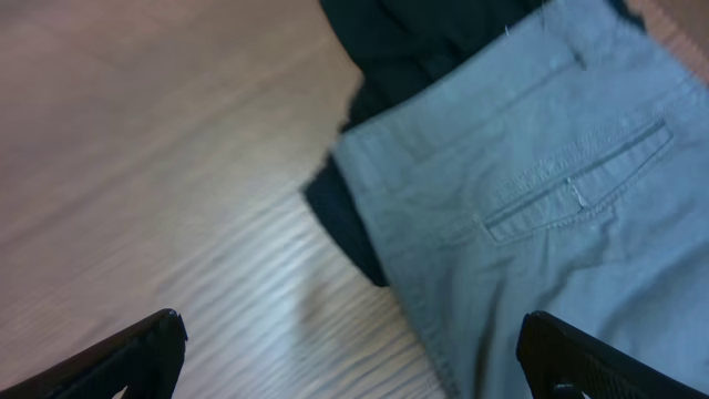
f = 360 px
the surface at [413, 231]-the surface at [137, 359] closer to camera	the surface at [137, 359]
distant one of the surface at [572, 37], the surface at [285, 41]	the surface at [285, 41]
closest to lens, the surface at [468, 82] or the surface at [125, 26]	the surface at [468, 82]
the surface at [310, 355] observed depth	0.253m
Euclidean distance the surface at [125, 26] to the surface at [310, 355]	0.300m
distance between the surface at [572, 37] and the surface at [285, 41]	0.211m
